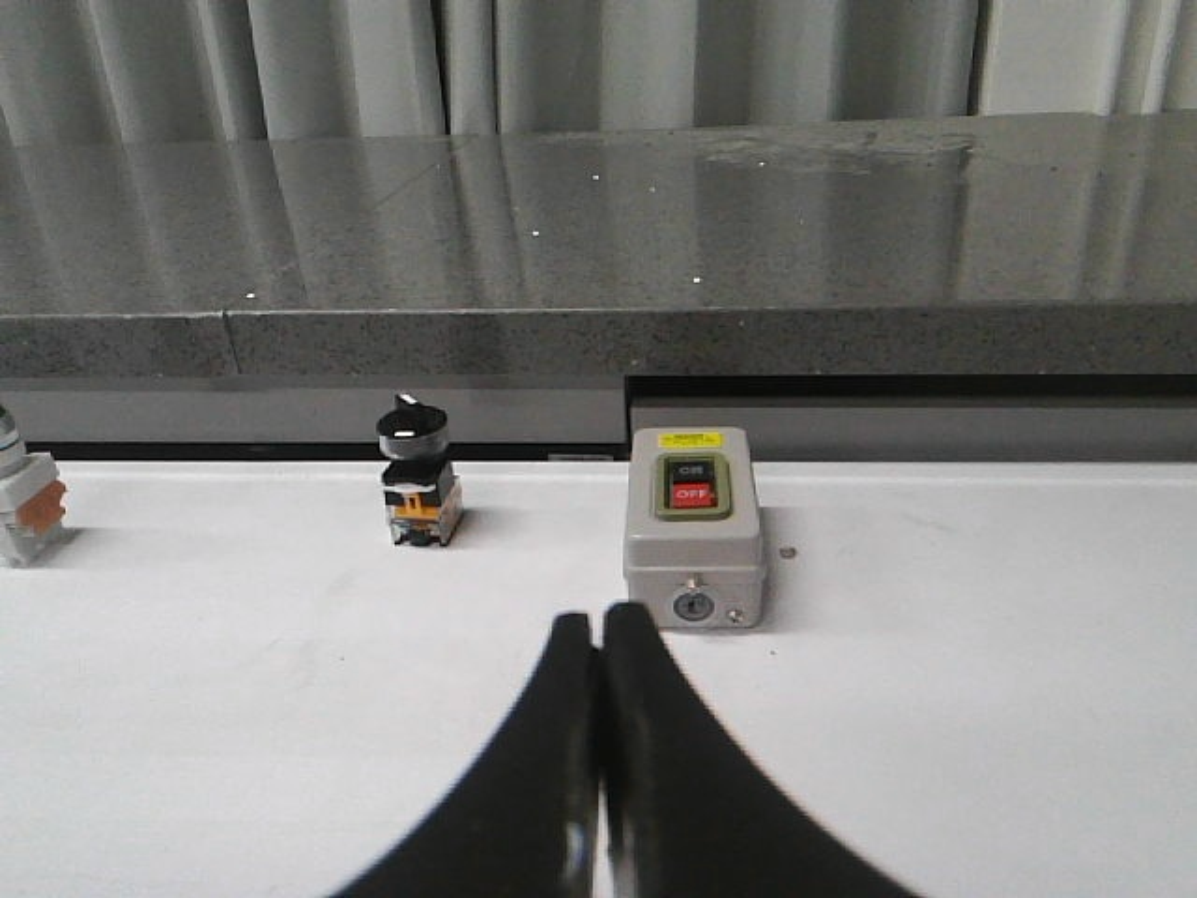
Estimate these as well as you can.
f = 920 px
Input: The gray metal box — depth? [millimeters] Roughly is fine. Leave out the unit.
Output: 379
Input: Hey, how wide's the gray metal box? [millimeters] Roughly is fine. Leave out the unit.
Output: 55
